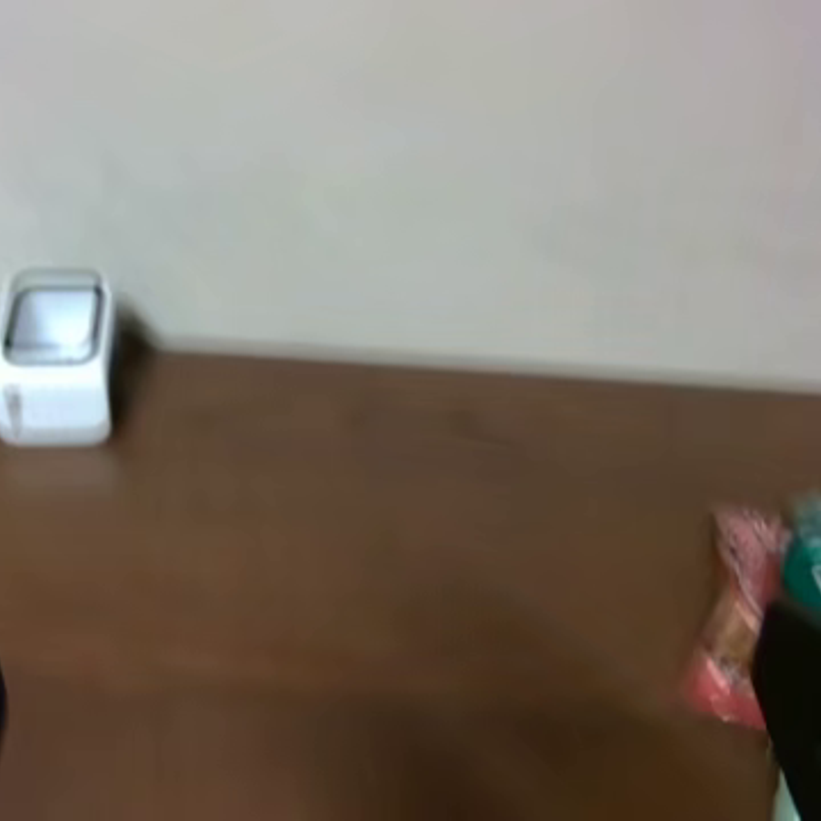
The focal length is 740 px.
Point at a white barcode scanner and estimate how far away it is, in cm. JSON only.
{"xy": [53, 338], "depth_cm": 56.5}
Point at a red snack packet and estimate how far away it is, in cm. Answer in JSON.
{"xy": [753, 537], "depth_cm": 49.9}
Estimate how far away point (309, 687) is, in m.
0.423
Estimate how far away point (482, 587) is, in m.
0.488
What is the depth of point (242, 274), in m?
0.652
